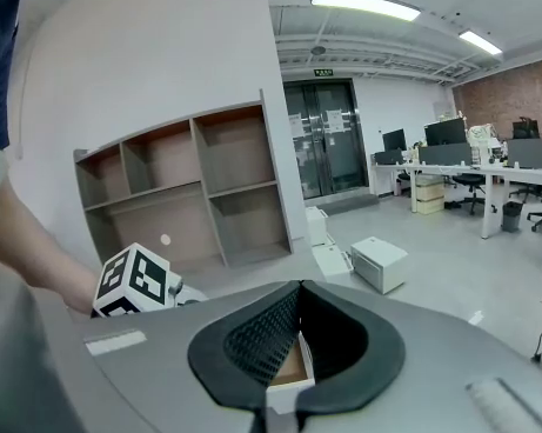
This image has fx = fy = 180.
(1) Let me know the depth of point (218,237). Measure in mm. Answer in a sentence.
Solution: The depth is 638 millimetres.
(2) Less than 1600 millimetres between the lens and point (333,67)? Answer yes or no.
Solution: no
(3) closer one? point (313,173) / point (394,295)
Answer in a sentence.
Solution: Point (394,295) sits closer.
(4) Where along the depth axis is point (336,278), counting from the camera? Measure in mm. Tell me briefly.
Solution: About 1171 millimetres.
(5) Checking: how far is point (461,244) from my camera right now? Measure in mm. Answer in a sentence.
Solution: Its depth is about 1231 millimetres.
(6) How far are point (461,244) and point (218,237) from each other? Measure in mm. Tell me briefly.
Solution: Estimated: 2235 millimetres.
(7) What's the distance from my viewpoint to point (273,42)? Measure in mm. Tell me briefly.
Solution: Estimated at 561 millimetres.
